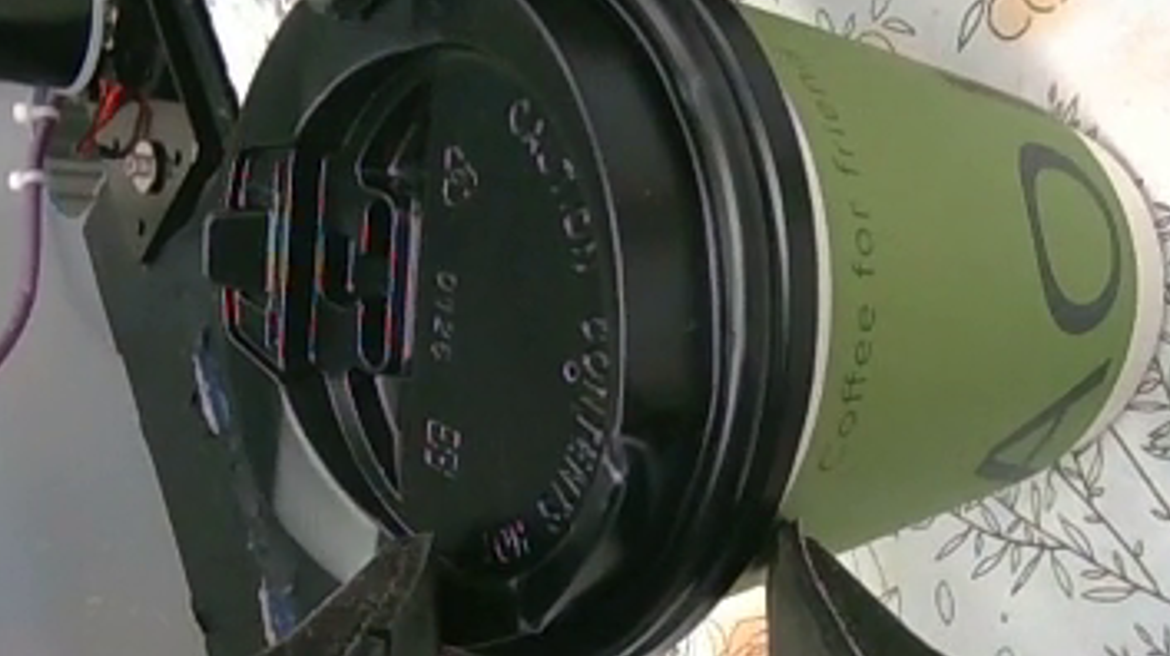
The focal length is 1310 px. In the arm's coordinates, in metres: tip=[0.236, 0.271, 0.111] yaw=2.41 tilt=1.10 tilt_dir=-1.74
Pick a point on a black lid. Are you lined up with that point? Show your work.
Black lid: pixel (508, 243)
Going straight down, the gripper lands at: (612, 566)
Error right in the picture ≈ 0.005 m (measured in the arm's xy plane; from this camera angle, the point appears left of the landing spot)
Error up in the picture ≈ 0.035 m
Picture right, in the arm's axes = (cos(yaw), sin(yaw)) = (cos(2.41), sin(2.41)) = (-0.744, 0.668)
Picture up, in the arm's axes = (-sin(yaw), cos(yaw)) = (-0.668, -0.744)
Move = error right × picture right + error up × picture up = 0.005 × (-0.744, 0.668) + 0.035 × (-0.668, -0.744) = (-0.027, -0.023) m
Target = tip + move = (0.236, 0.271) + (-0.027, -0.023) = (0.209, 0.248) m
Length of the move = √((-0.027)² + (-0.023)²) = 0.035 m
Lined up (within 0.02 m)? 0.035 ≥ 0.02, so no
